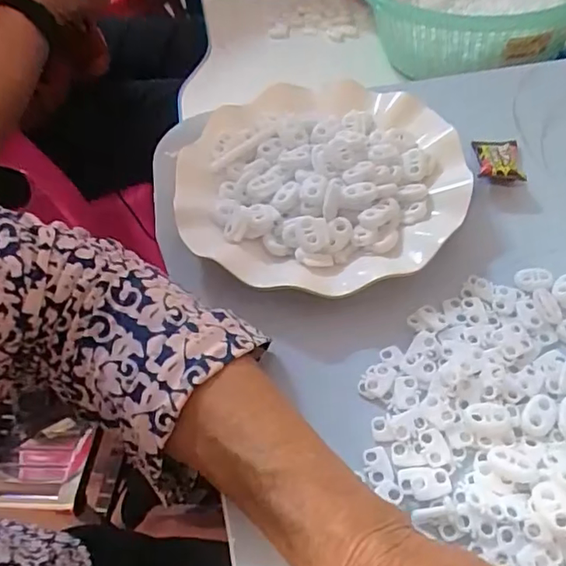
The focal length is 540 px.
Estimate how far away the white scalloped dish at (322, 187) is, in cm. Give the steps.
Edge pixels: (175, 187), (473, 187)
True span ≈ 19.4 cm
Span in pixels = 473 − 175 = 298 px
Distance = focal length × true span / span in pixels = 540 × 19.4 / 298 = 35.2 cm
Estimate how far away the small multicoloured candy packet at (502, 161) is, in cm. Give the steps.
Edge pixels: (477, 175), (525, 175)
True span ≈ 3.3 cm
Span in pixels = 525 − 477 = 48 px
Distance = focal length × true span / span in pixels = 540 × 3.3 / 48 = 37.1 cm
